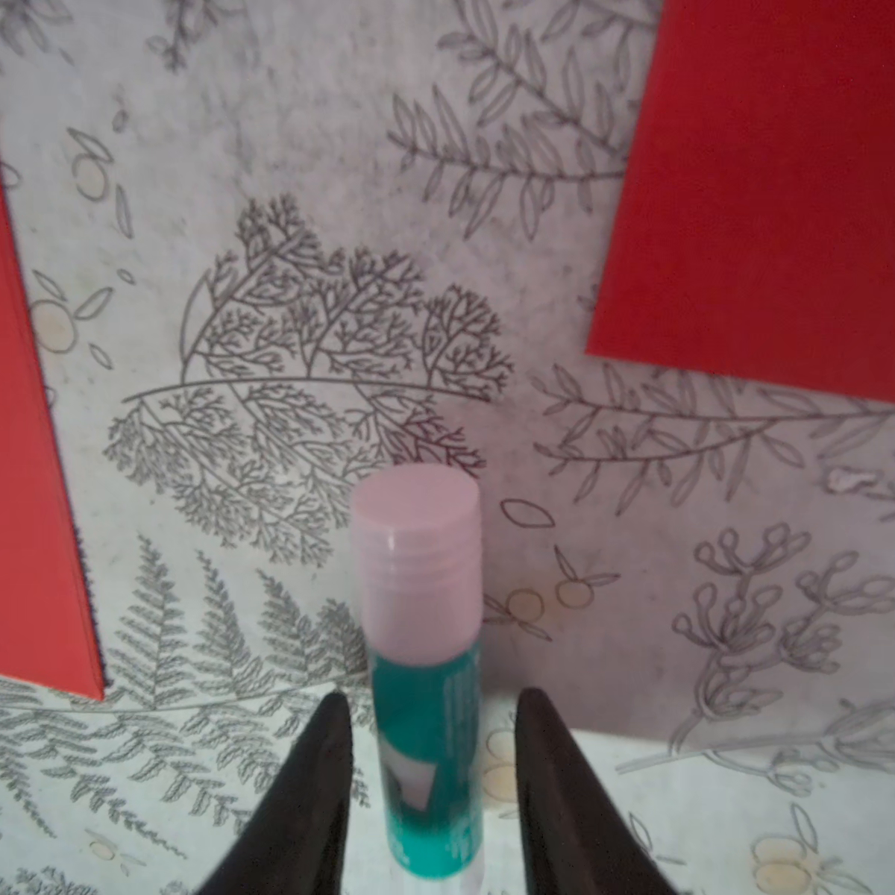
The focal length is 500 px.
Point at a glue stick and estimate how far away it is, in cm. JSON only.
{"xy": [436, 716], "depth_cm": 8.2}
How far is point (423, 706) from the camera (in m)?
0.082
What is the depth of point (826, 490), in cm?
8.5
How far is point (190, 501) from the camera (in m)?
0.097
